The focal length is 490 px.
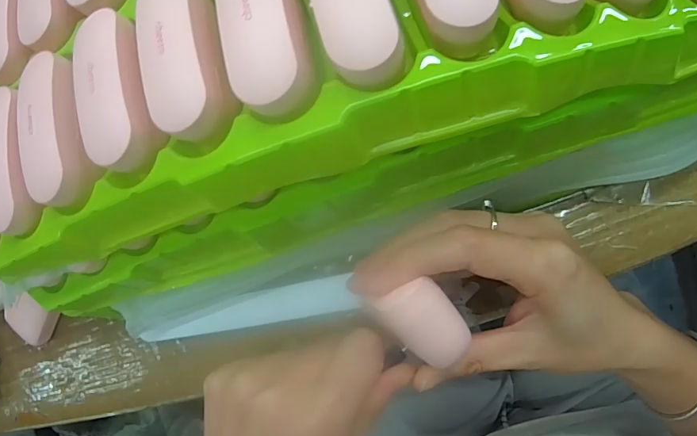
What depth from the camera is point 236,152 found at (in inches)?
5.98

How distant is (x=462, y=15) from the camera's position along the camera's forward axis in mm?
128

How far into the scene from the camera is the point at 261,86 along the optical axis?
0.452 feet

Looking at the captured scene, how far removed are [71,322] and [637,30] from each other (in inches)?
13.91

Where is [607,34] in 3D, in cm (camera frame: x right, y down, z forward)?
(8.0, -5.8, 12.9)

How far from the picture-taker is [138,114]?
0.150 meters

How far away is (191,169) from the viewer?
155mm

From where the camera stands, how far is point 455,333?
0.571 feet

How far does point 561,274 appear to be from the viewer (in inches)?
6.70

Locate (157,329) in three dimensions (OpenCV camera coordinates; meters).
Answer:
(-0.109, 0.063, 0.261)

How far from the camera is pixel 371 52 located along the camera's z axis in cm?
13.3

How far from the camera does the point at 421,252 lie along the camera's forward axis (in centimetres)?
17.0

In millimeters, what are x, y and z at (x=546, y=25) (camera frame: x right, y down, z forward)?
(61, -61, 136)
